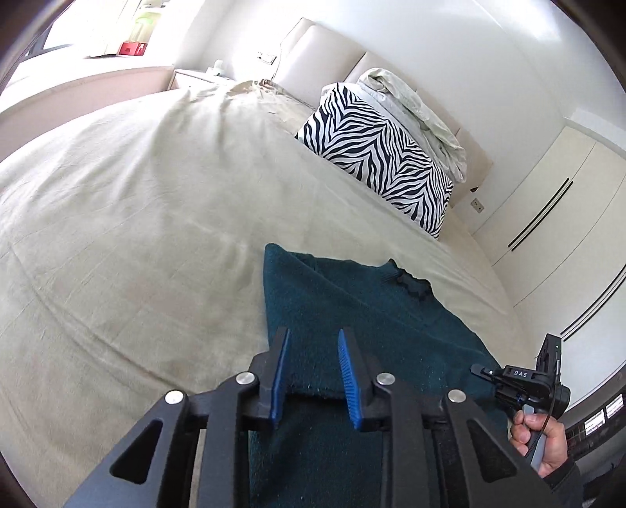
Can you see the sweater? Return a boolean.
true

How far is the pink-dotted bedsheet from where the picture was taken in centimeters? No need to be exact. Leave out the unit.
no pink-dotted bedsheet visible

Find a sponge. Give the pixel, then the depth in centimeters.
not found

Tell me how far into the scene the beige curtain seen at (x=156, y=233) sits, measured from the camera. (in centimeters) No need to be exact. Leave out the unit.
not in frame

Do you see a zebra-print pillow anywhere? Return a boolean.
true

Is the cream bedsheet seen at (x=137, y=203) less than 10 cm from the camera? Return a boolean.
false

